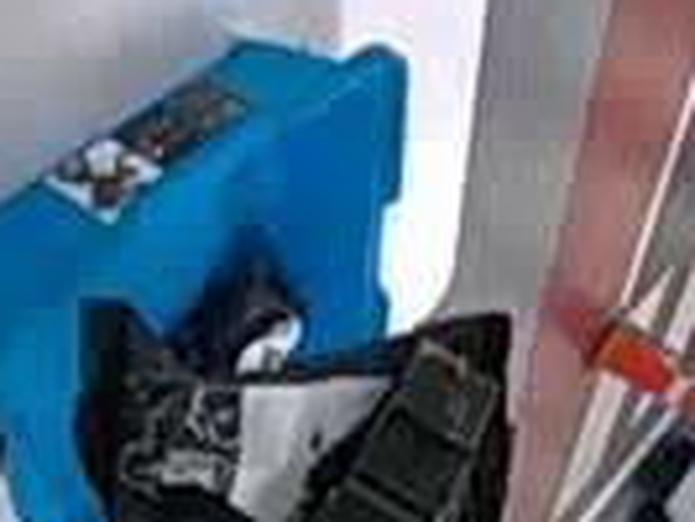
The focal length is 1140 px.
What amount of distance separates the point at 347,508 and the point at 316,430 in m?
0.032

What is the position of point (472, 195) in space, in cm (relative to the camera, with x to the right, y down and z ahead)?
(34.6, -18.2, 308.2)

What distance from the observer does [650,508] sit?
8.404 meters

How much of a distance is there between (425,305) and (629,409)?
6242 millimetres

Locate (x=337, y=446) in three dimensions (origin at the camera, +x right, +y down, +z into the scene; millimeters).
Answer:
(-3, 56, 349)

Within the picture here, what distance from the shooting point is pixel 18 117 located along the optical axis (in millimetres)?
459

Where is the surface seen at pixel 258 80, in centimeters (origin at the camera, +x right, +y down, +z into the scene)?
(-3.9, -8.2, 50.8)

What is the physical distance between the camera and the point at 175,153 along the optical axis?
1.555ft

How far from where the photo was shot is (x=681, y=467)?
27.291 feet

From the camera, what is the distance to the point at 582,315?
15.819 ft

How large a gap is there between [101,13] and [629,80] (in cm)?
331.4

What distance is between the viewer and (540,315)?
4.285m

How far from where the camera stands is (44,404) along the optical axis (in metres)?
0.535

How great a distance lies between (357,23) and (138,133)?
175mm

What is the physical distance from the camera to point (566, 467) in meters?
6.489

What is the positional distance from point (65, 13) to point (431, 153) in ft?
1.208

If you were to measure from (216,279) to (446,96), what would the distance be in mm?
228

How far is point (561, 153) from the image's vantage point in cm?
346.4
